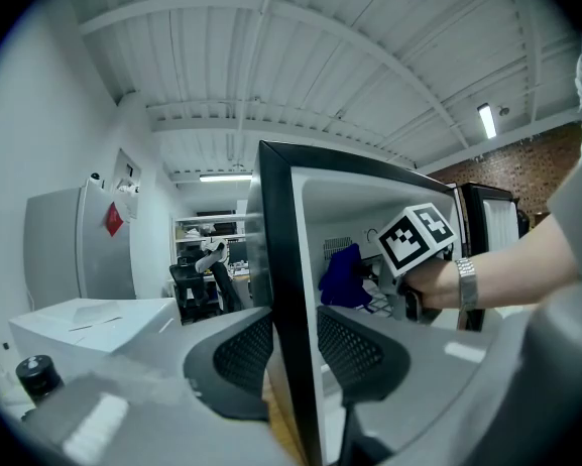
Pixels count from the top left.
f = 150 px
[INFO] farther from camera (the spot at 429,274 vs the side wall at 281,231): The spot at 429,274
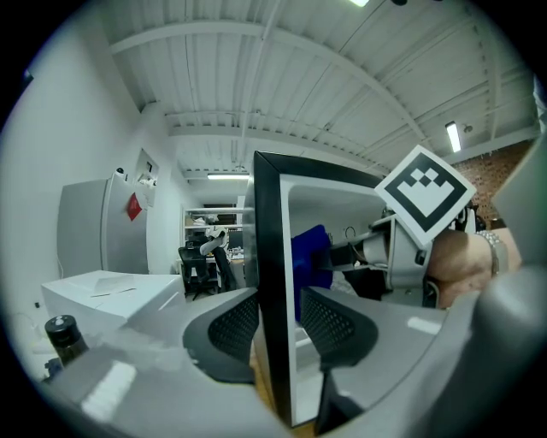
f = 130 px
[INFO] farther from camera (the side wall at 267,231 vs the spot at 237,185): The spot at 237,185
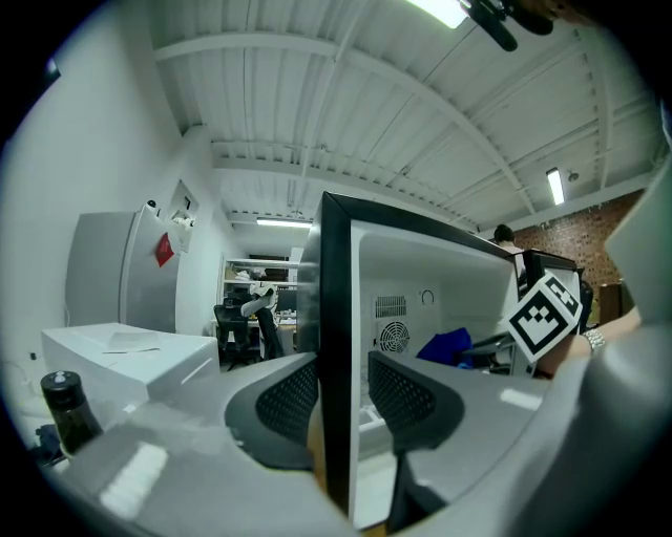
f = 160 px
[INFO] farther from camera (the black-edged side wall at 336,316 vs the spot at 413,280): The spot at 413,280
